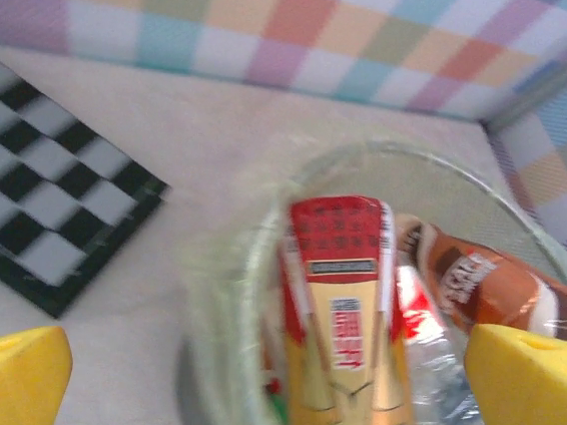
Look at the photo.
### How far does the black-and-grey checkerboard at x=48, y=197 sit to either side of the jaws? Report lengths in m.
0.224 metres left

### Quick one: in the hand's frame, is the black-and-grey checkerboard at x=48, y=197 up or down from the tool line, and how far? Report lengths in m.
0.105 metres down

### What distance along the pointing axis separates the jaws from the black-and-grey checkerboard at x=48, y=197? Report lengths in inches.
11.7 inches

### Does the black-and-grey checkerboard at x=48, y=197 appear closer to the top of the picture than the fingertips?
yes

